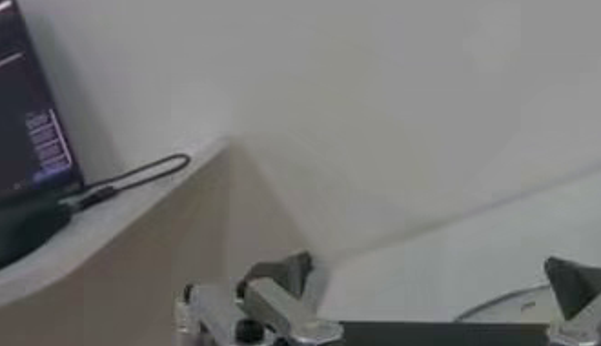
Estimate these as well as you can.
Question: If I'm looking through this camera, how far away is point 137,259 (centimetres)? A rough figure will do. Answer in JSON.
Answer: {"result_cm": 87}

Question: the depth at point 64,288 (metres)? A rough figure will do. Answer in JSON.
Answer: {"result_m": 0.92}

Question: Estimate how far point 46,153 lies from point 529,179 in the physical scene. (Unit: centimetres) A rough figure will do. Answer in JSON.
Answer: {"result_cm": 59}

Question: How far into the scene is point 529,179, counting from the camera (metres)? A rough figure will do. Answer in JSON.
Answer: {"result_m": 0.68}

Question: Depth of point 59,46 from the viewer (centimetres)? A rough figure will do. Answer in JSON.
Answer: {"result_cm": 80}

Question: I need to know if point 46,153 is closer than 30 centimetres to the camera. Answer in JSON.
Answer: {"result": false}

